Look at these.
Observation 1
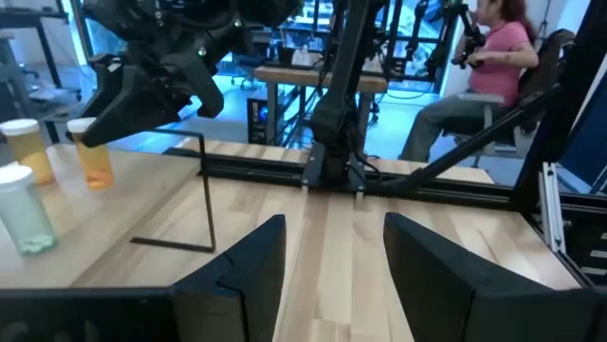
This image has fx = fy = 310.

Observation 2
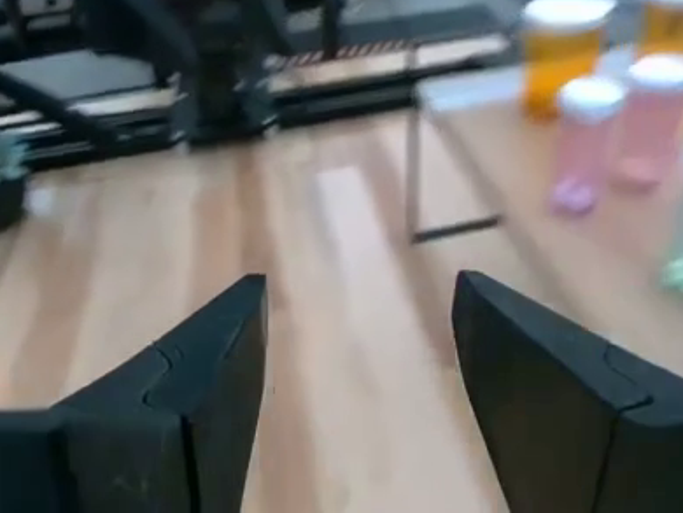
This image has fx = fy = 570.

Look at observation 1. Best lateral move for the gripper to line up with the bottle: left.
